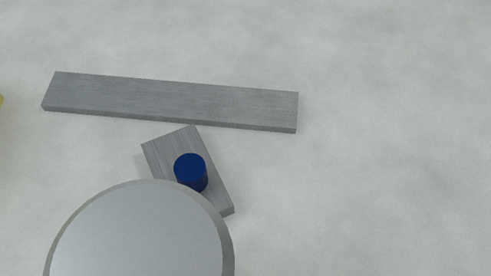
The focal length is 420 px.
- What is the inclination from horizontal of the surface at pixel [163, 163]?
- 0°.
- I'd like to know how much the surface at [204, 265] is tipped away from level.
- 0°.
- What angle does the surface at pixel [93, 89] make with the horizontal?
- 0°.
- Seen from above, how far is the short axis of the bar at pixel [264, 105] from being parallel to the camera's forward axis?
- 6°.
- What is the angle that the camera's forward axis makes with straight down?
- 30°.
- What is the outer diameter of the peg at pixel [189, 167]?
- 2 cm.
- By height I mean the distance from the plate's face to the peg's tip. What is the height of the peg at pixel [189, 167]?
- 2 cm.
